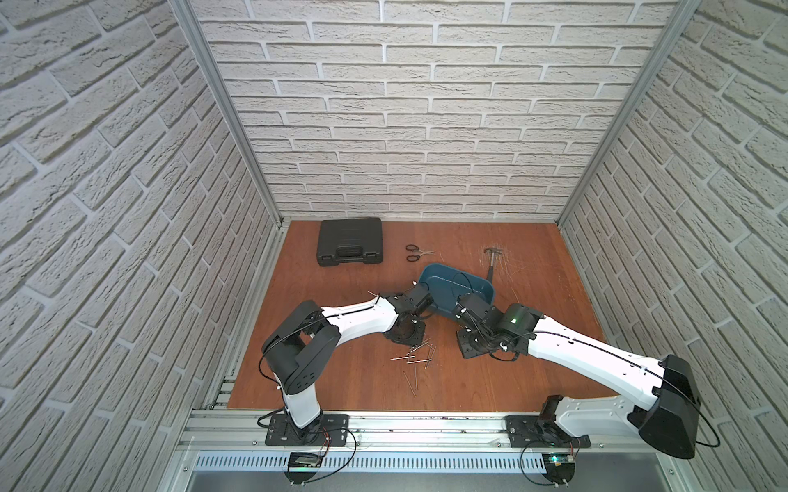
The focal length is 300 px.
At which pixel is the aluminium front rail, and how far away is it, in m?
(406, 434), 0.768 m
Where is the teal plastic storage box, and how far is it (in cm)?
(447, 285), 104.1 cm
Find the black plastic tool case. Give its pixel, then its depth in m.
(341, 240), 1.105 m
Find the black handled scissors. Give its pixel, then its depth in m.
(412, 257), 1.111 m
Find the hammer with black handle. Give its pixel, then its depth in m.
(493, 251), 1.122 m
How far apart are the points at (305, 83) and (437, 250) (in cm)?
69.1
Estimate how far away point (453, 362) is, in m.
0.87
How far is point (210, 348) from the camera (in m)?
0.85
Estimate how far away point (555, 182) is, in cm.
112.8
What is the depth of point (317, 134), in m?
0.98
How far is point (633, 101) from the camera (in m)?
0.86
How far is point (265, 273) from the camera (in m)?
1.09
